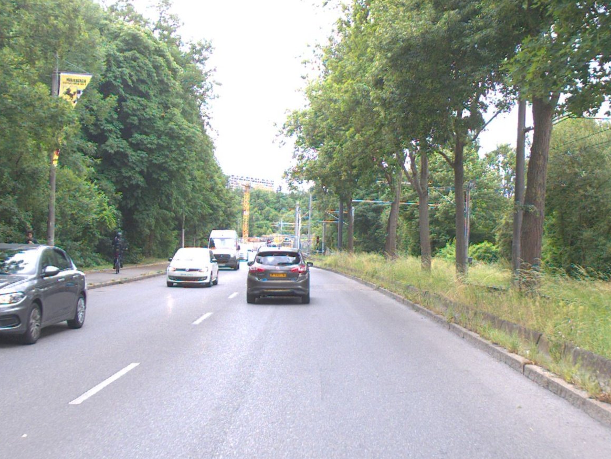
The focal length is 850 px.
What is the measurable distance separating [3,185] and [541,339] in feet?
82.8

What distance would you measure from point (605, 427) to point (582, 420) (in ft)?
1.07

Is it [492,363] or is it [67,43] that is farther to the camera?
[67,43]

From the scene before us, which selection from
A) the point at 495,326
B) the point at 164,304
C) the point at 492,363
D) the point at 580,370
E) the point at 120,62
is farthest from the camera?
the point at 120,62

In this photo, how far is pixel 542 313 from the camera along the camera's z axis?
12739 millimetres

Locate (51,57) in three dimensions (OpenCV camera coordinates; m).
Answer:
(-6.34, -4.09, 21.67)

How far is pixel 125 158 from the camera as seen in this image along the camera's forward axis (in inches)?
1979

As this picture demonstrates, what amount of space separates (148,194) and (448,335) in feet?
126

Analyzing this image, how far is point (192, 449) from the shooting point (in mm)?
6699

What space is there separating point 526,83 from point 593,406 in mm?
7272

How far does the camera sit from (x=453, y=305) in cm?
1673

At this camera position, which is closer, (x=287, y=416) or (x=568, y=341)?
(x=287, y=416)

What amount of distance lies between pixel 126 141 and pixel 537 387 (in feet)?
137

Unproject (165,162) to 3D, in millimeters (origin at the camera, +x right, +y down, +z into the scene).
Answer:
(-8142, -3691, 50158)

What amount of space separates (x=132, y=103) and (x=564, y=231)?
91.8ft

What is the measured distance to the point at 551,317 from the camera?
1226cm

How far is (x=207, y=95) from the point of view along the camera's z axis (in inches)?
2458

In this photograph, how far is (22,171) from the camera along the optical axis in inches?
1292

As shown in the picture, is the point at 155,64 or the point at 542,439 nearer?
the point at 542,439

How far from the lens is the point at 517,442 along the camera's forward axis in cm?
669

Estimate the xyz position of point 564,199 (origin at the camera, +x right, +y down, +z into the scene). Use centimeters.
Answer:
(1726, -189, 5581)

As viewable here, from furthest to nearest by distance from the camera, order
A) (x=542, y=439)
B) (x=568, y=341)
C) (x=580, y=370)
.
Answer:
(x=568, y=341), (x=580, y=370), (x=542, y=439)

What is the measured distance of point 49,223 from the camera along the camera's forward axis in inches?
1353
